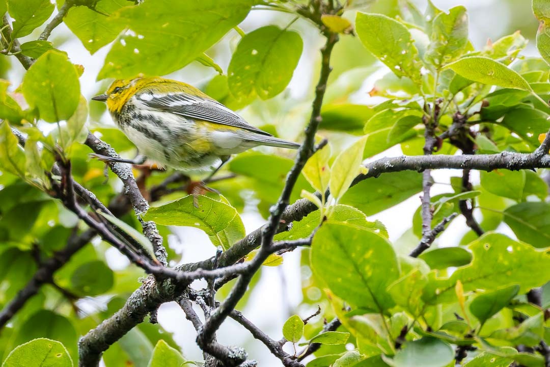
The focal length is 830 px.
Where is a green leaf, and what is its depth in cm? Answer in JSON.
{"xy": [335, 217], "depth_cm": 48.0}
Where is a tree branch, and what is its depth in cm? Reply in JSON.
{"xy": [280, 202], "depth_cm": 41.1}
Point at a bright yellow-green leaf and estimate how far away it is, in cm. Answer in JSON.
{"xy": [201, 218], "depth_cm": 49.5}
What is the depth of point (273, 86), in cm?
49.4
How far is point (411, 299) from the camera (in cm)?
42.4
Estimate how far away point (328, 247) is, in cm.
42.2
